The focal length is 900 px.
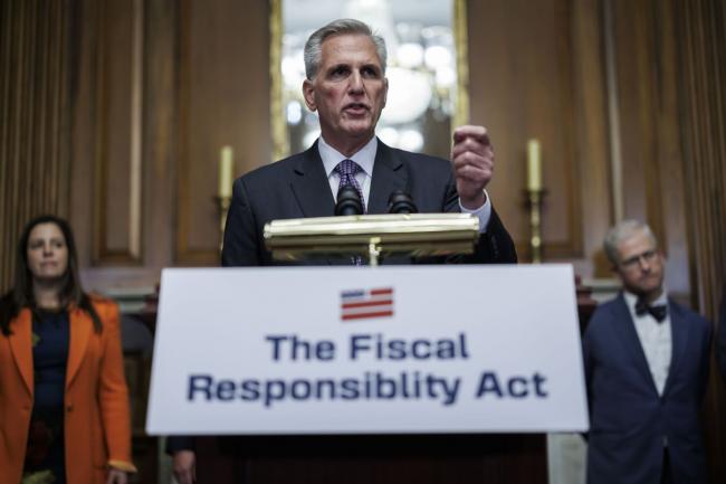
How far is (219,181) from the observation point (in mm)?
4625

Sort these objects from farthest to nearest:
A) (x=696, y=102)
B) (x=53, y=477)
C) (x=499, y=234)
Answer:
(x=696, y=102) > (x=53, y=477) > (x=499, y=234)

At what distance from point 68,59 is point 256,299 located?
396 centimetres

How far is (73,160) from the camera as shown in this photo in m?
4.70

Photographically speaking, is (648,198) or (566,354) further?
(648,198)

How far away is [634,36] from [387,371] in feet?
13.3

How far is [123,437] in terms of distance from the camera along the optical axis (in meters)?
3.64

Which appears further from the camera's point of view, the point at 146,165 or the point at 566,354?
the point at 146,165

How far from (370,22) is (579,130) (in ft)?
4.08

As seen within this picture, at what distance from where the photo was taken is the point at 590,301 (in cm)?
392

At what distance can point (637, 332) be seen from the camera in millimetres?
3680

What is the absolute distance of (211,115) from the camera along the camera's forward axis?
190 inches

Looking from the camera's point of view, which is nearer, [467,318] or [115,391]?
[467,318]

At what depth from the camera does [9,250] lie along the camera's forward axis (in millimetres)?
4492

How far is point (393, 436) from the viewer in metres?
1.31

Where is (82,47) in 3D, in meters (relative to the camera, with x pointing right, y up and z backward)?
(-1.50, 1.04, -4.81)

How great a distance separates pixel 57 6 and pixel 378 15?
1714 mm

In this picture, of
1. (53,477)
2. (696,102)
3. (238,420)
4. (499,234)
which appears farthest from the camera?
(696,102)

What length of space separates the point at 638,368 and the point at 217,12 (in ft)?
9.64

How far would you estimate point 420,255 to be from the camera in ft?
4.73

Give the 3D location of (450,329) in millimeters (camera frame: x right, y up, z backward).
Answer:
(119, -118, -1219)

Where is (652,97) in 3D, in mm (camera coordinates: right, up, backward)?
(1520, 755, -4715)

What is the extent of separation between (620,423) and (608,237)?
3.08ft
